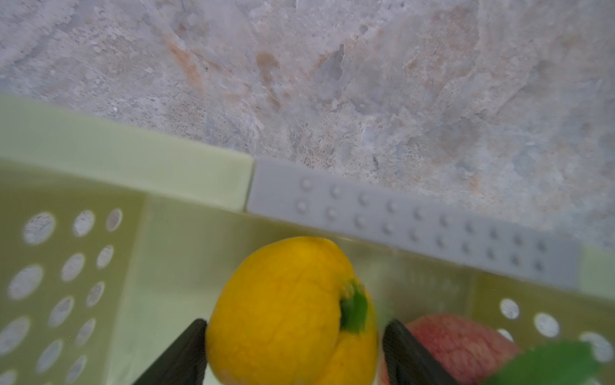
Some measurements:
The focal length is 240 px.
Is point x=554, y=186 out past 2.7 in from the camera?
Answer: Yes
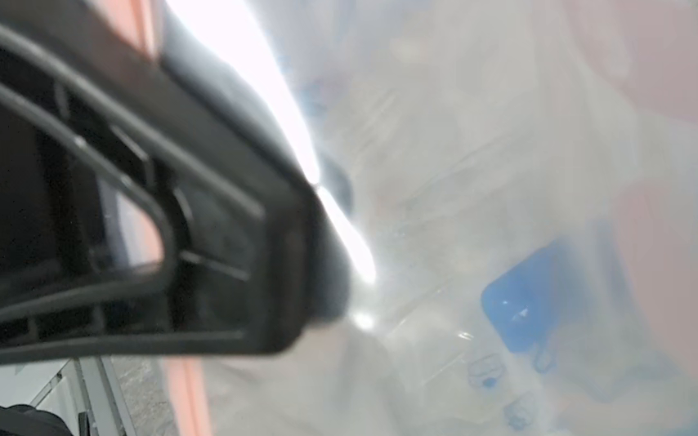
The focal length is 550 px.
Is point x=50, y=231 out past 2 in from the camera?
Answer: Yes
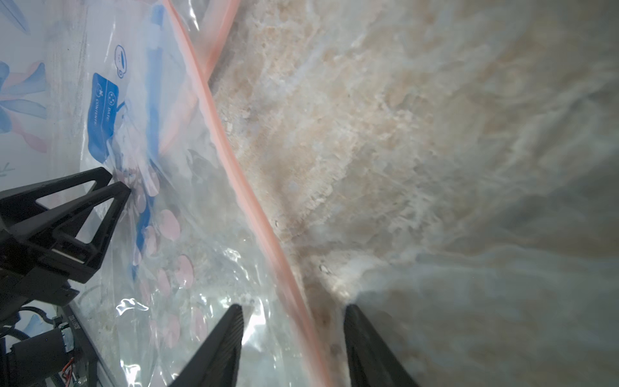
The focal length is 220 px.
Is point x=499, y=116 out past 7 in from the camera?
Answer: No
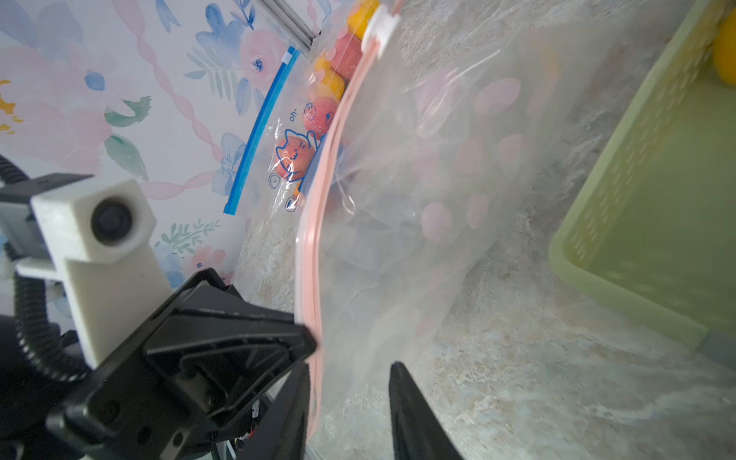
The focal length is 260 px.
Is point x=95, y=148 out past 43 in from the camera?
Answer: No
